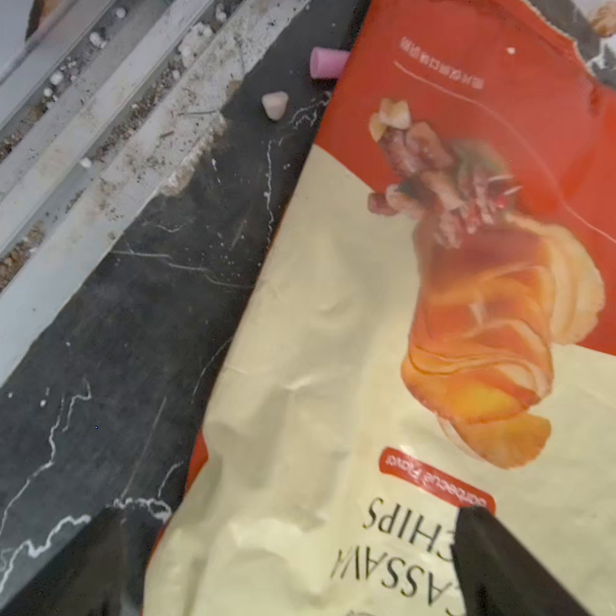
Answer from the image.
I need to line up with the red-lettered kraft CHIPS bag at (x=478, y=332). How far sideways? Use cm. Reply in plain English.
For the red-lettered kraft CHIPS bag: 6.8 cm right.
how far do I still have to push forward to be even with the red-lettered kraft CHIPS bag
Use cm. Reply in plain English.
Still 7.4 cm.
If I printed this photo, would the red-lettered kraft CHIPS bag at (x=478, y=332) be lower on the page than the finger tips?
No.
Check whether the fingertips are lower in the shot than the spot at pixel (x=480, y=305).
Yes.
